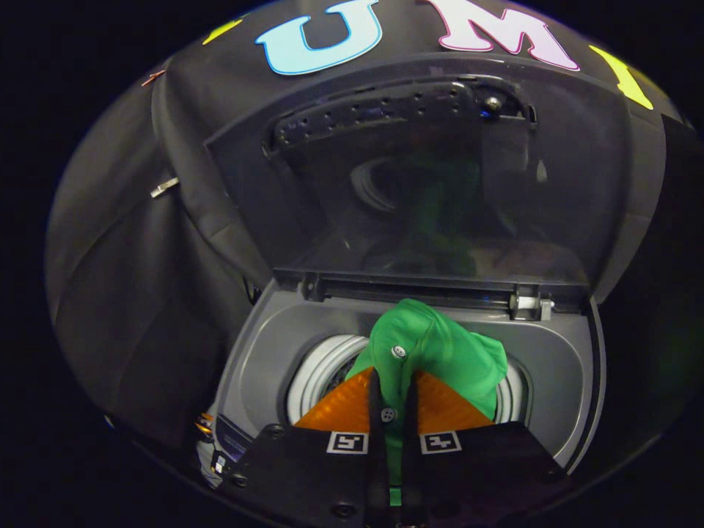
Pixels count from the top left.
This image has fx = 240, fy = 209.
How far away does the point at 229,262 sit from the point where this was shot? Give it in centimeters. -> approximately 84.6 centimeters
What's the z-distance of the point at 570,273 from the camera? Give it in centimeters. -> approximately 14.9 centimeters
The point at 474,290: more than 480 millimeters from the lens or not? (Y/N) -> N
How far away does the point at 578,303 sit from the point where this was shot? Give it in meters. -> approximately 0.155 meters
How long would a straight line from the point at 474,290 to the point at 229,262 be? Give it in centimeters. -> approximately 87.2 centimeters
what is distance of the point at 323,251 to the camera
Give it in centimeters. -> approximately 25.6 centimeters
